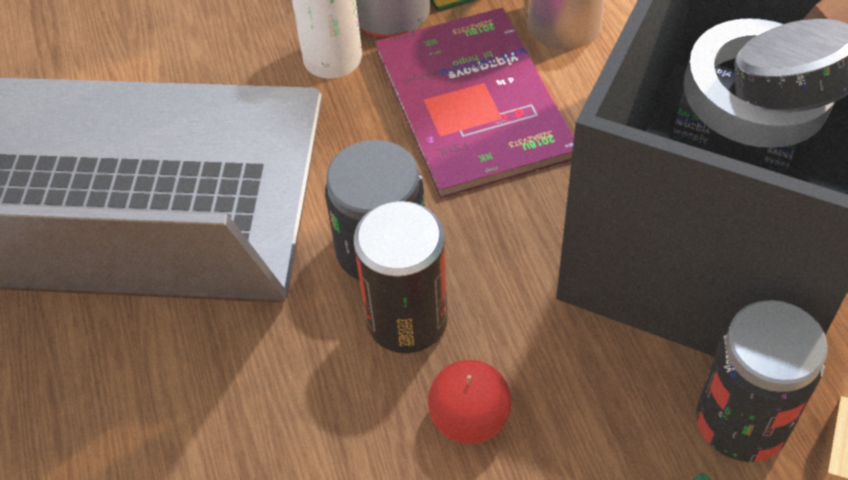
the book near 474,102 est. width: 134 mm.
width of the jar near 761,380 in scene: 67 mm.
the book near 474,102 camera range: 1018 mm.
